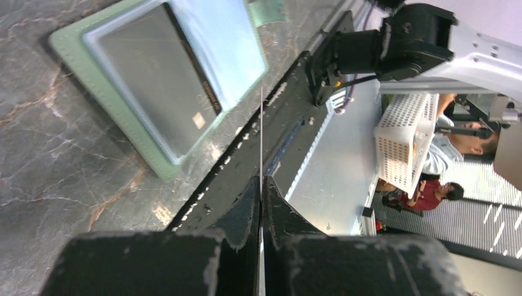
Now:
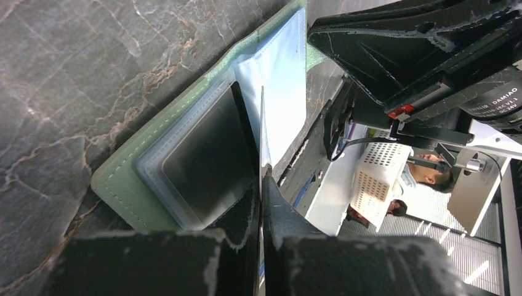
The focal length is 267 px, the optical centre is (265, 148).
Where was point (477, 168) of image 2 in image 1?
[515, 118]
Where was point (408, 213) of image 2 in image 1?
[466, 195]
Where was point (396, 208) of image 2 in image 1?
[450, 191]
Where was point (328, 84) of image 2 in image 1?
[299, 33]
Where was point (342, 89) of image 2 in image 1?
[322, 42]
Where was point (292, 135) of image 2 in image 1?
[253, 65]
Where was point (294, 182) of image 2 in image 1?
[278, 121]
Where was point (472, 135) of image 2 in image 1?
[451, 55]
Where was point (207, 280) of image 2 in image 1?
on the gripper
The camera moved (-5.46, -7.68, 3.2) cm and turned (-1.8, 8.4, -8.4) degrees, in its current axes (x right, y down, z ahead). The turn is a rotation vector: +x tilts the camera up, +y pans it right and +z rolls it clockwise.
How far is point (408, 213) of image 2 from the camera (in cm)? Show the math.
Match in image 1: (466, 195)
Lens distortion: small
With the camera's turn undone = (466, 195) rotated by (1.8, -8.4, 8.4) degrees = (402, 206)
Parallax in y = 206 - 213 = -7 px, too small to triangulate
Depth by eye ≈ 369.1 cm
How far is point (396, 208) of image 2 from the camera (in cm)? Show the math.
Match in image 1: (450, 191)
Lens distortion: small
With the camera's turn undone = (450, 191) rotated by (1.8, -8.4, 8.4) degrees = (390, 201)
Parallax in y = 201 - 208 = -7 px, too small to triangulate
Depth by eye ≈ 350.4 cm
